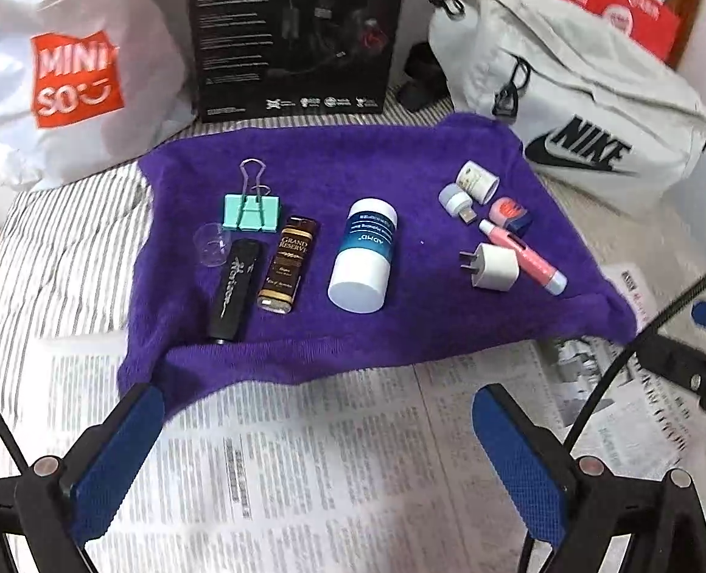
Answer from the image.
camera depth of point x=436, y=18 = 348 millimeters
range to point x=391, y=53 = 343 millimeters
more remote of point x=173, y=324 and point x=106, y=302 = point x=106, y=302
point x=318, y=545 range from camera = 167 millimeters
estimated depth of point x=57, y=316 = 219 millimeters
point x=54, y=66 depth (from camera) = 187 millimeters
